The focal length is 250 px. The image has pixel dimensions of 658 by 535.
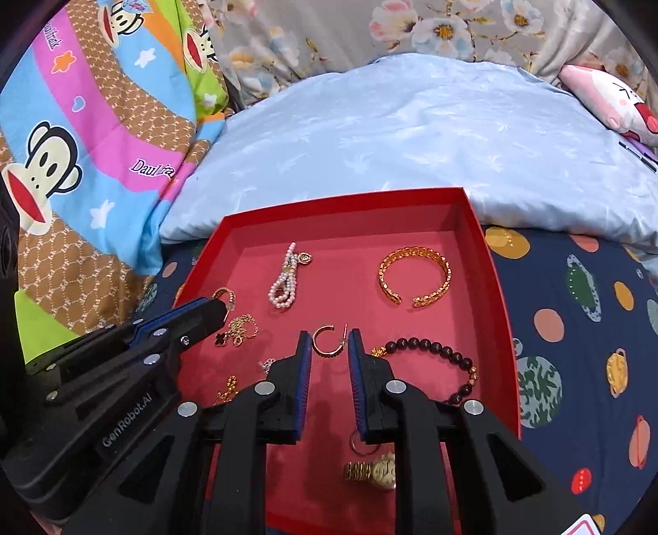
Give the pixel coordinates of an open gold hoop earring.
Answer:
[327,340]

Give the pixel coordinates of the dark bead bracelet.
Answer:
(436, 350)

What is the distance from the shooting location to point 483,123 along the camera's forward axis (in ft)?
0.96

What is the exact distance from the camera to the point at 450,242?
0.686 feet

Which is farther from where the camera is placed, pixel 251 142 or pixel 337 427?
pixel 251 142

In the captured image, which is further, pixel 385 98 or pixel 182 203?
pixel 385 98

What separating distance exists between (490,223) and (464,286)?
7.9 centimetres

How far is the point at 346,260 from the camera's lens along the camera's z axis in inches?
9.05

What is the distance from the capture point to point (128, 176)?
350 mm

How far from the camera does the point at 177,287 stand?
0.29 m

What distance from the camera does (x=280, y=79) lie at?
30.29 inches

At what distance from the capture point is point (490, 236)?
0.20 meters

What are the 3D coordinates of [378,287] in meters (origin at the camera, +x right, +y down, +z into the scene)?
(0.039, 0.008, 0.204)

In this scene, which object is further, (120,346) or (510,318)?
(510,318)

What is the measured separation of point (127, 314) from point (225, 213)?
0.21 m

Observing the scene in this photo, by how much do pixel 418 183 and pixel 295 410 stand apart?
0.22 m

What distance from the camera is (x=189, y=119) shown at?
1.492ft

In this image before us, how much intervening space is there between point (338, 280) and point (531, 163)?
0.892 ft

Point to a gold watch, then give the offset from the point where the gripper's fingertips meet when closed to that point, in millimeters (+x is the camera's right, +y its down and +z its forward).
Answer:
[376,469], offset (25, 70, -19)

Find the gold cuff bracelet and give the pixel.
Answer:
(415,280)

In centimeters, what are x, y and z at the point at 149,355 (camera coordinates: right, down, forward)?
(-7.0, 3.0, 7.7)
